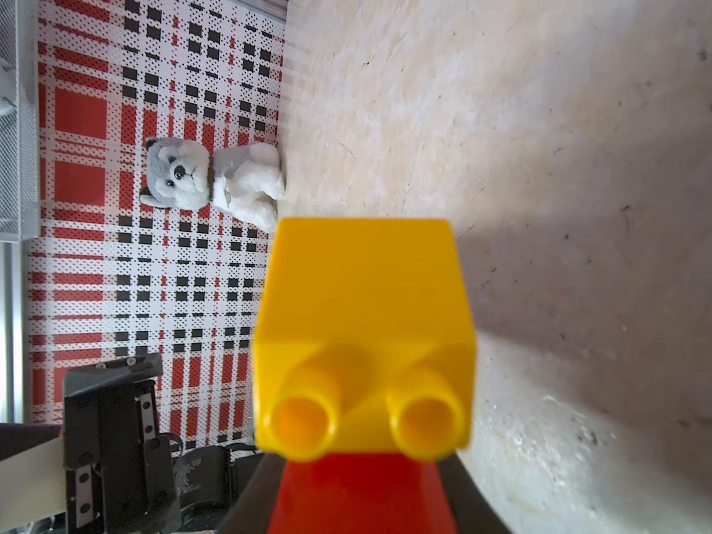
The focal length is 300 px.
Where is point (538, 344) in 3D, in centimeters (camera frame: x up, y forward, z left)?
(-3.2, 13.2, -8.0)

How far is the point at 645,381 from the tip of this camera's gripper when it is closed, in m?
0.097

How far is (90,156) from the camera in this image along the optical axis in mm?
560

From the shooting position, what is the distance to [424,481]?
0.206 ft

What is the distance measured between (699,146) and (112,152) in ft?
2.528

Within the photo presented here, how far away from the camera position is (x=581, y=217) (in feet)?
0.391

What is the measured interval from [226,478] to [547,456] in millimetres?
429

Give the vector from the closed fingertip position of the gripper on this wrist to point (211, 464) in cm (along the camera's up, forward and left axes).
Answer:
(-19.9, 31.2, 19.6)

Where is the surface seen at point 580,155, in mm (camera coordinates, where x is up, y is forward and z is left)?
(42, 120, -91)

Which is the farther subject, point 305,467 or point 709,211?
point 709,211

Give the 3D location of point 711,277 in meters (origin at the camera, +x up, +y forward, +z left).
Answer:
(-0.003, 0.088, -0.105)

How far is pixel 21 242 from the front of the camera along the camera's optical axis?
527mm

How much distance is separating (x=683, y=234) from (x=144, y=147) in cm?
75.6

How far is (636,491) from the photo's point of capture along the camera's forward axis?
102 mm

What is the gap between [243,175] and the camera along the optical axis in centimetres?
53.3

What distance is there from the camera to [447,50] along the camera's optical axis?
0.191 m

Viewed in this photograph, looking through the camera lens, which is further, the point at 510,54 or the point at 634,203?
the point at 510,54

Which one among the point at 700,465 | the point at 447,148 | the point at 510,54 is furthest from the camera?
the point at 447,148

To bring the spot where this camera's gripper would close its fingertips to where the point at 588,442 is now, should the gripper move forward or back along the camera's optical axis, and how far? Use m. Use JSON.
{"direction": "forward", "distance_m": 0.018}

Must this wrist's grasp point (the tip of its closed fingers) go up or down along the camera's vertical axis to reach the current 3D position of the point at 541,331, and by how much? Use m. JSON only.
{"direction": "up", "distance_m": 0.023}

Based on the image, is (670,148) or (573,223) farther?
(573,223)

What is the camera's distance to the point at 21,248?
1.736ft

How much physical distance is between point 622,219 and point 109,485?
36.9cm

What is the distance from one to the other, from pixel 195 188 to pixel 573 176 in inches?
21.18

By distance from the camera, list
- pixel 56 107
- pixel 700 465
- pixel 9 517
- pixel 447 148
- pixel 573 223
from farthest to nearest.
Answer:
pixel 56 107 → pixel 9 517 → pixel 447 148 → pixel 573 223 → pixel 700 465

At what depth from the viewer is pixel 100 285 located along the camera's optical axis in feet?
1.985

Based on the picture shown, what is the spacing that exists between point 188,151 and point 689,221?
1.939 ft
